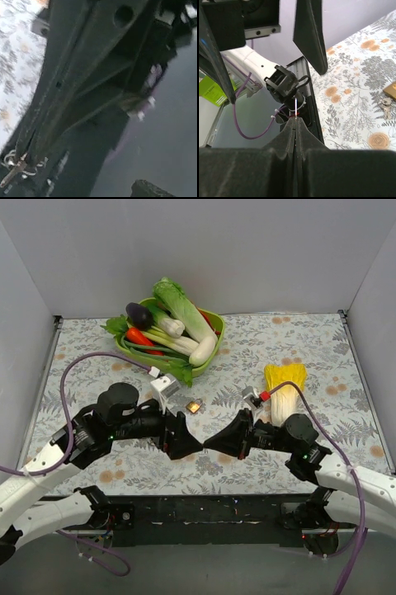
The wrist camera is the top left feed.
Query: Going by depth from the camera, is the spot at (x=82, y=120) the nearer one relative to the spot at (x=156, y=142)? Reply YES or NO.
Result: YES
Query: Identify the one closer to the camera: the spot at (x=35, y=110) or the spot at (x=177, y=108).
Result: The spot at (x=35, y=110)
Query: Relative to the camera, is the spot at (x=178, y=67) nearer than the spot at (x=38, y=128)? Reply YES or NO.
Result: NO
Query: Estimate depth: the spot at (x=189, y=149). [centimeters]
Result: 64.5 centimeters
Query: Measure the straight-line distance from the spot at (x=156, y=142) to the spot at (x=178, y=67). [centimeters]
Result: 15.5 centimeters
